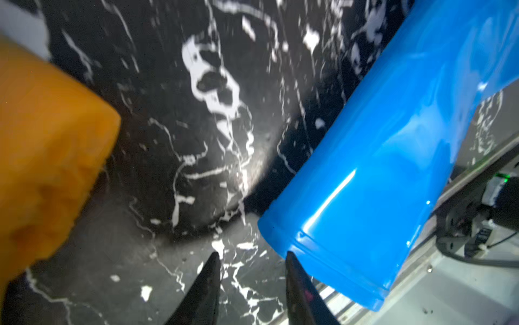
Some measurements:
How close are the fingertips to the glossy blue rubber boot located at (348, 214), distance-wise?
Approximately 62 millimeters.
